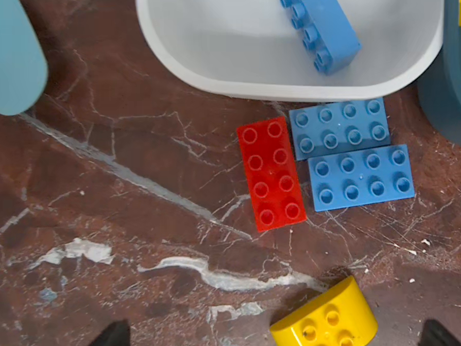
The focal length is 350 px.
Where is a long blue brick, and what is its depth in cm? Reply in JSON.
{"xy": [359, 177], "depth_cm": 21.8}
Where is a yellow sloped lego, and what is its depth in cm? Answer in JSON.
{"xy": [322, 334], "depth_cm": 21.0}
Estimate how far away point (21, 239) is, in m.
0.23
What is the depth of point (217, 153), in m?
0.24
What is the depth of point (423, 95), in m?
0.22
